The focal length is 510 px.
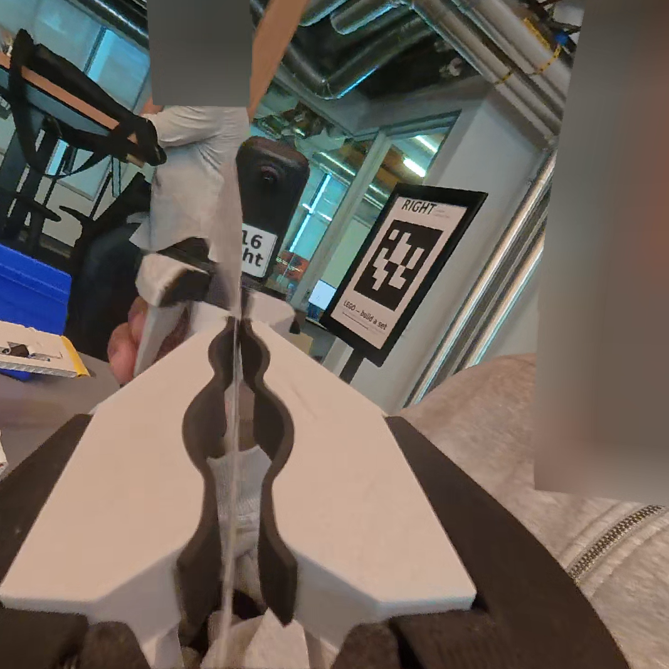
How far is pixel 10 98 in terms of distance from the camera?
1.42 metres

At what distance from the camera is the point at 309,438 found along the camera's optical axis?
9.0 centimetres

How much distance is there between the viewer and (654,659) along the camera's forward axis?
0.23 m

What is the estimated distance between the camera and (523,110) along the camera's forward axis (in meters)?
3.14

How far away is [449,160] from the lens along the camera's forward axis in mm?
3300

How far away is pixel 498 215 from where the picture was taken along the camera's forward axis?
343.4 cm

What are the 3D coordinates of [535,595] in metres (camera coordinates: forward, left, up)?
(0.068, -0.025, -0.034)

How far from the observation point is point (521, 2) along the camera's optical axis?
8.933 feet

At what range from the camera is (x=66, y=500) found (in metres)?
0.07

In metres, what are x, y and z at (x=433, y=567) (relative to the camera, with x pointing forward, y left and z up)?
(0.070, -0.013, -0.032)

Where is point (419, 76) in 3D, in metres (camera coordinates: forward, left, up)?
(3.898, -0.544, 1.811)

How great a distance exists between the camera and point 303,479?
0.08 meters
